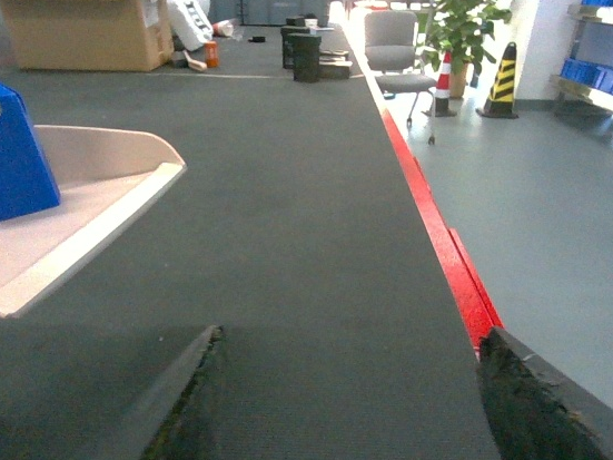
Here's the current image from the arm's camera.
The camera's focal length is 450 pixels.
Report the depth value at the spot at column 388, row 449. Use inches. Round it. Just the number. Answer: 12
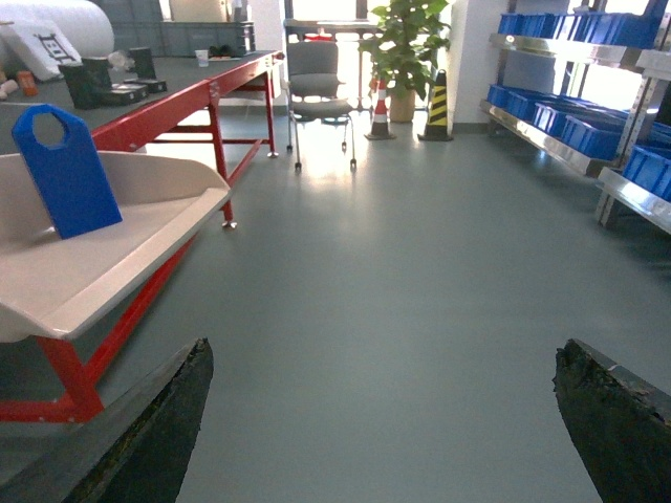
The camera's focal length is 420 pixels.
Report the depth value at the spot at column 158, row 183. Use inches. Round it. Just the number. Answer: 14
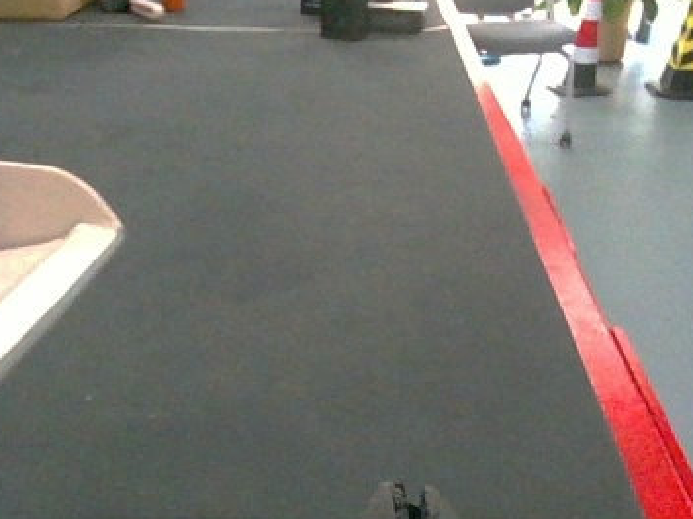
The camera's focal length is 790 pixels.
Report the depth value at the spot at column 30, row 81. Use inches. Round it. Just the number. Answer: 44
